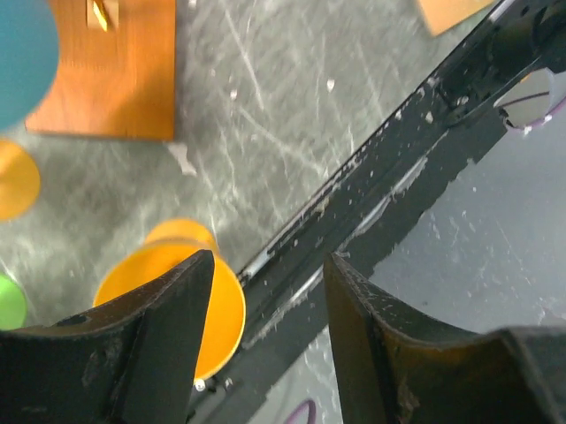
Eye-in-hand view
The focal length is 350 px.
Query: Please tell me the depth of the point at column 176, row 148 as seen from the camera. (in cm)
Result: 33.8 centimeters
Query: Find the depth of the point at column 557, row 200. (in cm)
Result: 47.2 centimeters
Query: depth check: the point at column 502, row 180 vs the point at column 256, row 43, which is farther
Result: the point at column 502, row 180
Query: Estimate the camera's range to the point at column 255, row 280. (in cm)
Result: 37.1 centimeters
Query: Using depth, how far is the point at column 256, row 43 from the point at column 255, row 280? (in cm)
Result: 24.5 centimeters
